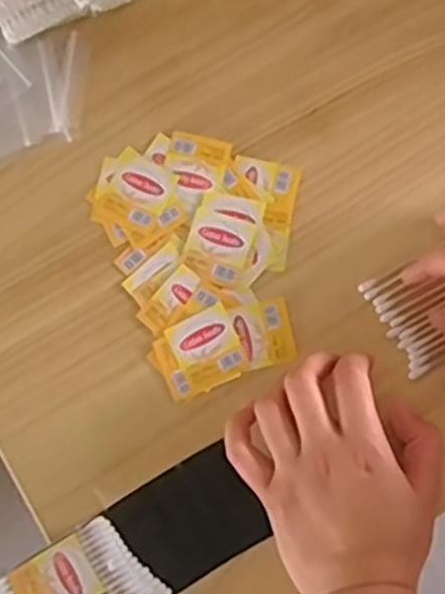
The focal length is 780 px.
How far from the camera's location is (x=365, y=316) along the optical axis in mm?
459

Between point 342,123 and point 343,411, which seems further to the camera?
point 342,123

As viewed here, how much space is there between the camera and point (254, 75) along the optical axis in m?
0.506

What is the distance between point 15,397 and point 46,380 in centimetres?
2.1

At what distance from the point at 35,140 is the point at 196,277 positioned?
0.136m

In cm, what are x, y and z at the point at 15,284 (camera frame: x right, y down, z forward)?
(-12.7, -0.8, 50.1)

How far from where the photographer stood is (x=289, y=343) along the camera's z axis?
465mm

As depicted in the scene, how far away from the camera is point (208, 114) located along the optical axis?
50.5cm

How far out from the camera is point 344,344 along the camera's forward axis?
1.503ft

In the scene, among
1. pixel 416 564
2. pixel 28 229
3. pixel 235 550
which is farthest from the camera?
pixel 28 229

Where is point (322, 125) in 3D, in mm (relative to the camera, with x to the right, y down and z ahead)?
(64, -109, 490)

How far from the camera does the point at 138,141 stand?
50.6cm

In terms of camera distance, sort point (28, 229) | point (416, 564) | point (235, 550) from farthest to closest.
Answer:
point (28, 229) > point (235, 550) > point (416, 564)

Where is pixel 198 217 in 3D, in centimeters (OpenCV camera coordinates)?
(-1.4, -4.9, 48.9)

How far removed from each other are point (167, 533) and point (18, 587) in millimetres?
86

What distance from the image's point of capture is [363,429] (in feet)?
1.330

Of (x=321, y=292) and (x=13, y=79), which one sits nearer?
(x=321, y=292)

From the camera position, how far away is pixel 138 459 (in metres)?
0.471

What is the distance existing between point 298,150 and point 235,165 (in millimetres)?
41

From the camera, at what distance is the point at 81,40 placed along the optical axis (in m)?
0.521

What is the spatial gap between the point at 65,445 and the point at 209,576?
0.115 metres

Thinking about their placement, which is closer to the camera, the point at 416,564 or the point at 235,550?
the point at 416,564

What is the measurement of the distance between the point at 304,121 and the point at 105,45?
0.457 feet
